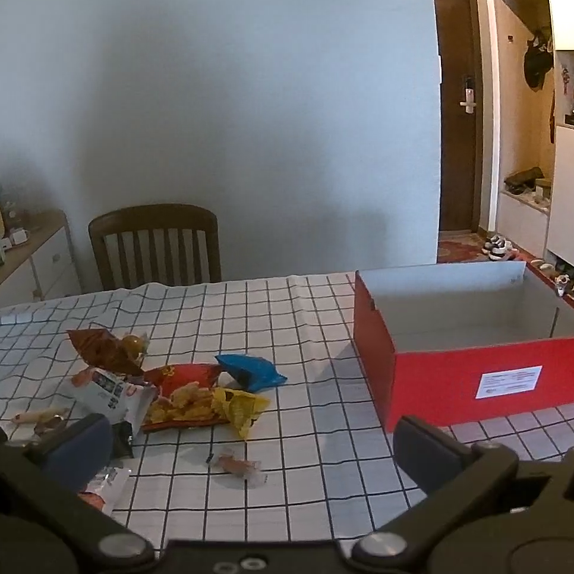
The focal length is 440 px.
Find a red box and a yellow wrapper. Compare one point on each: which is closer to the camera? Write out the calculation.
Red box: at (413, 314), depth ≈ 62.1 cm
Yellow wrapper: at (242, 407), depth ≈ 47.4 cm
Compare the depths: 47.4 < 62.1
Answer: yellow wrapper
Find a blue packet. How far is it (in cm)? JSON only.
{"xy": [255, 375], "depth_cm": 51.7}
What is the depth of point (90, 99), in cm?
122.2
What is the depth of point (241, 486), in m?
0.421
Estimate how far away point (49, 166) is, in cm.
130.9
